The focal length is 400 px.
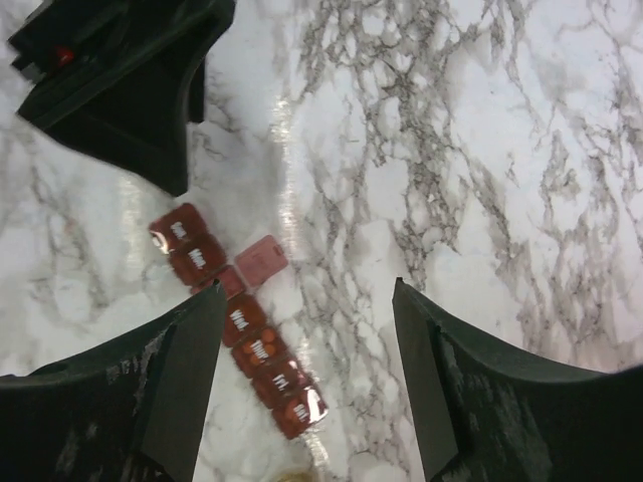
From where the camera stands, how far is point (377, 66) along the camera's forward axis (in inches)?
14.35

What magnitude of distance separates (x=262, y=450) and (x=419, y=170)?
27.7cm

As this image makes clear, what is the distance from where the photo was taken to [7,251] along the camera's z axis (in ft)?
0.998

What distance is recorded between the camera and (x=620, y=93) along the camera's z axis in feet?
1.323

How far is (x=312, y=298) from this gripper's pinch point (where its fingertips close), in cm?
19.0

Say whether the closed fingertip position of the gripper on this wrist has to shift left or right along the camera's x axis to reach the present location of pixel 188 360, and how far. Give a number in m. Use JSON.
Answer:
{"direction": "left", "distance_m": 0.032}

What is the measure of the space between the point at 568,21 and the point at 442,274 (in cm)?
29.8

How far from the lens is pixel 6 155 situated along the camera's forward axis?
310mm

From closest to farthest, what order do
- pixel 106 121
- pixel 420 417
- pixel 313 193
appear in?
pixel 420 417 < pixel 106 121 < pixel 313 193

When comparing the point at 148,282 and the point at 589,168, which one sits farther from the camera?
the point at 589,168

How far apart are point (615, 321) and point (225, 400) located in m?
0.372

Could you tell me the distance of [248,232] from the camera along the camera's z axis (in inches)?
13.13

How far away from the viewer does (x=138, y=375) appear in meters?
0.082

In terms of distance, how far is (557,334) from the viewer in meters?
0.369

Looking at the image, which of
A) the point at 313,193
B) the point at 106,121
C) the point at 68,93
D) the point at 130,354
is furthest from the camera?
the point at 313,193

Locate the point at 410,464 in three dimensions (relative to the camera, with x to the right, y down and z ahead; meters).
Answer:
(0.074, 0.191, 0.337)

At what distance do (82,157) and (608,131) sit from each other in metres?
0.495

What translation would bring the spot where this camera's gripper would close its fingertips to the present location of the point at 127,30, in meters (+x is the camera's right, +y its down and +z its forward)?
(-0.070, -0.102, 0.002)

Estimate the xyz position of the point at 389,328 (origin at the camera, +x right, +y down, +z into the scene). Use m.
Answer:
(0.057, 0.075, 0.345)

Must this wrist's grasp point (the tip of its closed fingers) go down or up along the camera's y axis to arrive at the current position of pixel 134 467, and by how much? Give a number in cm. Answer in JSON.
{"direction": "down", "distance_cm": 2.6}

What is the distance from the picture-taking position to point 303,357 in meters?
0.331

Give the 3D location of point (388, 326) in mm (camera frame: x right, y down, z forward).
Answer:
(56, 73, 345)

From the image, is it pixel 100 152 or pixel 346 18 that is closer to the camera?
pixel 100 152

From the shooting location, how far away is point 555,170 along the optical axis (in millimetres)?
384

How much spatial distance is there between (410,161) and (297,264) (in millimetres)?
140

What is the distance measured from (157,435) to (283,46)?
343 millimetres

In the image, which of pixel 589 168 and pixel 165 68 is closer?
pixel 165 68
